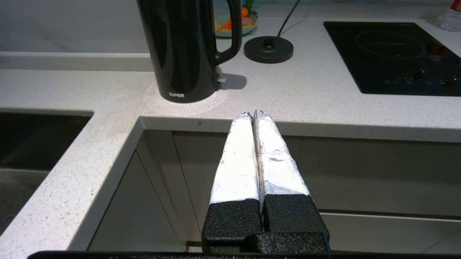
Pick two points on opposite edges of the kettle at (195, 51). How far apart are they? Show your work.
Physical span ≈ 17.1 cm
Edges: (149, 51), (238, 51)
Apparent span = 238 - 149 = 89 px
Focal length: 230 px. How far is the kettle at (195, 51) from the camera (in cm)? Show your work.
Distance = focal length · physical span / apparent span = 230 · 17.1 / 89 = 44.2 cm
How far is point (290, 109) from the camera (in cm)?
49.6
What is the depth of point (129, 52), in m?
0.587
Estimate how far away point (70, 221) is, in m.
0.330
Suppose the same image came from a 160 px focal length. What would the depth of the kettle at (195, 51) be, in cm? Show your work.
Distance = focal length · physical span / apparent span = 160 · 17.1 / 89 = 30.7 cm
